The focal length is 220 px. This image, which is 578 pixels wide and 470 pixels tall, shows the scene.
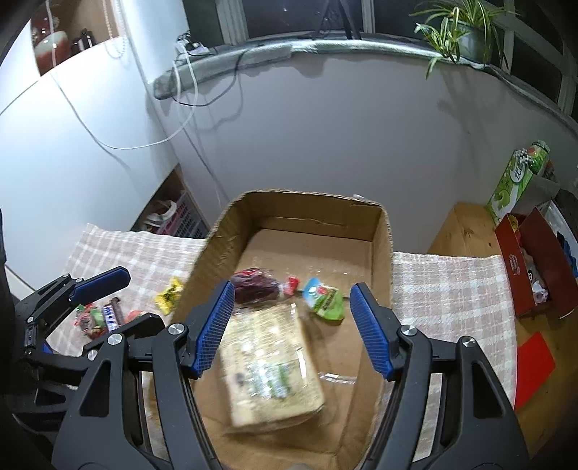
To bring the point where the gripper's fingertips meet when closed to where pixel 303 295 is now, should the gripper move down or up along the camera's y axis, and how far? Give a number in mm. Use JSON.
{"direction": "down", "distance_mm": 24}

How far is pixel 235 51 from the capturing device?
1.304 feet

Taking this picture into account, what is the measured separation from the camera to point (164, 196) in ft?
2.502

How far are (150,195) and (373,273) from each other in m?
0.662

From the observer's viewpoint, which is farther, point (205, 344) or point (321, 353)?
point (321, 353)

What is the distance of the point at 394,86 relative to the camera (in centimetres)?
38.3

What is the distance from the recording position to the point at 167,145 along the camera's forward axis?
62.8 centimetres

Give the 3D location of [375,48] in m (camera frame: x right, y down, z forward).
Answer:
(0.178, -0.375, 0.327)

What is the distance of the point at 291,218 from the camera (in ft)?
0.864

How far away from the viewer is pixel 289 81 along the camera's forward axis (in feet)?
1.422

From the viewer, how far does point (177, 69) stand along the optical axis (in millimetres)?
428

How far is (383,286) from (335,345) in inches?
2.82

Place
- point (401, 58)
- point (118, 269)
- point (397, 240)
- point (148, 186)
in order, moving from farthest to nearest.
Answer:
point (397, 240)
point (148, 186)
point (401, 58)
point (118, 269)

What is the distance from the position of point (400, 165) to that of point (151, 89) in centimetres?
75.6

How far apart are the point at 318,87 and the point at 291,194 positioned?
1.157 feet

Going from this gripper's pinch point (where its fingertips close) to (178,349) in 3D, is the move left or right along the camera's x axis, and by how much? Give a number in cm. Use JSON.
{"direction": "left", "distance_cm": 4.1}

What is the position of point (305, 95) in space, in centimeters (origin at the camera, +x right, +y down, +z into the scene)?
(3.6, -31.0, 45.6)

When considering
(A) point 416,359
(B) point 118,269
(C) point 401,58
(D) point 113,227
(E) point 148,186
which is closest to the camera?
(A) point 416,359

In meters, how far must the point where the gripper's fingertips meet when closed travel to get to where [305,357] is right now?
0.070

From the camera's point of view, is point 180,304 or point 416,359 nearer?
point 416,359

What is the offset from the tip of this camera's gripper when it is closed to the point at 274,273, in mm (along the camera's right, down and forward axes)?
(-19, 13, 113)

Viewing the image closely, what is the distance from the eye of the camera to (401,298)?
8.13 inches

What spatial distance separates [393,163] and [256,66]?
0.430 meters

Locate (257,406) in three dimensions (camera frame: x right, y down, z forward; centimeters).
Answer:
(-2.6, 13.7, 13.0)

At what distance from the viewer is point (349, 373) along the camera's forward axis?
0.167 m

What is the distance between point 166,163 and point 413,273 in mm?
748

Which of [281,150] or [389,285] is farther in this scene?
[281,150]
